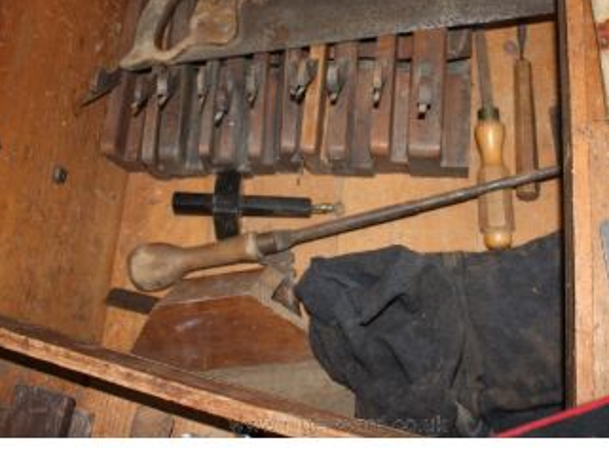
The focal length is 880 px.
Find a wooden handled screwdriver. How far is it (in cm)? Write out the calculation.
Location: (277, 241)
Opposite edges: (129, 272), (558, 173)
Apparent size = √((558 - 129)² + (272 - 173)²) = 440 px
Physical size ≈ 51.9 cm
Depth = focal length × physical size / apparent size = 880 × 51.9 / 440 = 103.8 cm
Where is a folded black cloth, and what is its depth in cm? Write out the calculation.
Location: (442, 334)
Opposite edges: (312, 321), (562, 346)
Apparent size = √((562 - 312)² + (346 - 321)²) = 251 px
Physical size ≈ 27.2 cm
Depth = focal length × physical size / apparent size = 880 × 27.2 / 251 = 95.4 cm
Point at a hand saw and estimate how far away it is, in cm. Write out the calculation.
Location: (302, 12)
Opposite edges: (139, 19), (553, 0)
Apparent size = √((553 - 139)² + (19 - 0)²) = 414 px
Physical size ≈ 48.5 cm
Depth = focal length × physical size / apparent size = 880 × 48.5 / 414 = 103.1 cm
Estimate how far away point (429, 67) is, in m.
1.014
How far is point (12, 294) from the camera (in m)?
0.955
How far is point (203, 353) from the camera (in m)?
1.006
